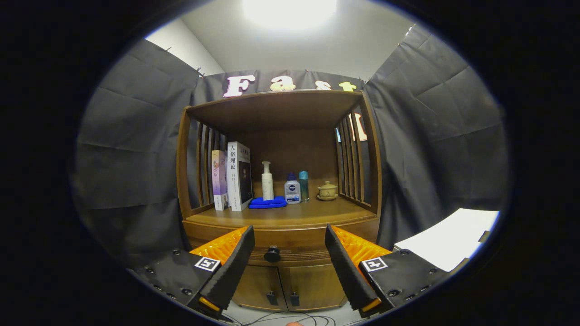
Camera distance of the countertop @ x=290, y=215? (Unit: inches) 16.3
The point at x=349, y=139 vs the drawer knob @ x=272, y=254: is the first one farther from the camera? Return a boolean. true
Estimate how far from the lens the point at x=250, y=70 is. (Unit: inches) 46.4
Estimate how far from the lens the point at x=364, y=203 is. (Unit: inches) 16.1
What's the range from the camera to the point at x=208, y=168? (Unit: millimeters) 493
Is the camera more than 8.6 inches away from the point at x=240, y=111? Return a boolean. true
